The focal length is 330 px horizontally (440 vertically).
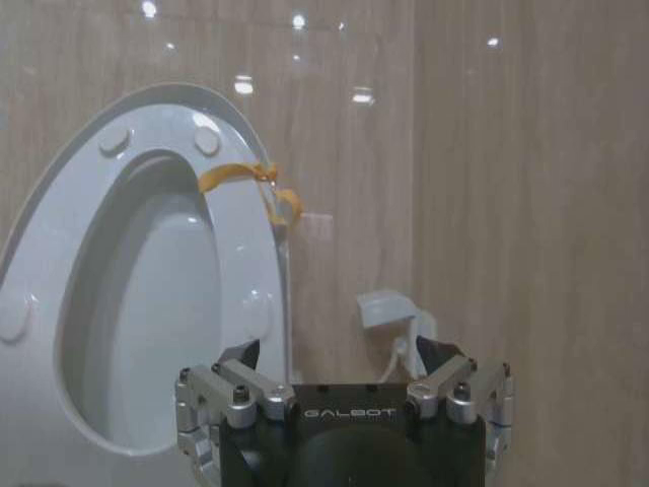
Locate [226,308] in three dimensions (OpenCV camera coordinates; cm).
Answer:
(-12.4, 5.8, 40.7)

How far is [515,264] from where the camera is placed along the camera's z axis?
39.2 cm

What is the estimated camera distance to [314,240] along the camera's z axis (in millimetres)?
747

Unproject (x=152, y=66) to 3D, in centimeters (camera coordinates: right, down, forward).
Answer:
(-39.1, -30.4, 73.1)

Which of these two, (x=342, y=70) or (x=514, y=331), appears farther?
(x=342, y=70)

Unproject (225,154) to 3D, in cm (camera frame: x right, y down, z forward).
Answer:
(-14.1, -9.7, 45.8)

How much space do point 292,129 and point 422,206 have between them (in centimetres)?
32.4

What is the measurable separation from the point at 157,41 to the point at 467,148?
68.6cm

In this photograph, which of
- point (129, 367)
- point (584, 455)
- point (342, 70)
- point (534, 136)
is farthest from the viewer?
point (342, 70)

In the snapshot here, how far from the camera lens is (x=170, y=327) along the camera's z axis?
1.560 ft

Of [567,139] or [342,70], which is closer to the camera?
[567,139]

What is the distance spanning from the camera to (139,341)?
467mm

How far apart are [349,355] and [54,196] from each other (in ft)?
1.854

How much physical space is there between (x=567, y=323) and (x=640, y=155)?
12.5 cm

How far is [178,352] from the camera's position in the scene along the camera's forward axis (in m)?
0.471

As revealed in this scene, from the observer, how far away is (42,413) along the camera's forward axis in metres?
0.360

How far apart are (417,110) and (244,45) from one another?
416mm

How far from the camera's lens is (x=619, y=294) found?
0.857ft

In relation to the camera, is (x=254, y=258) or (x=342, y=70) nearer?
(x=254, y=258)

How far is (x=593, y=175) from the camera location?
288 mm

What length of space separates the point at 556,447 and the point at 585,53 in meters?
0.286

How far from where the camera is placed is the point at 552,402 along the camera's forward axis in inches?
12.86

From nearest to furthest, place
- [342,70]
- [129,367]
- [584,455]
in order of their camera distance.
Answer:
1. [584,455]
2. [129,367]
3. [342,70]
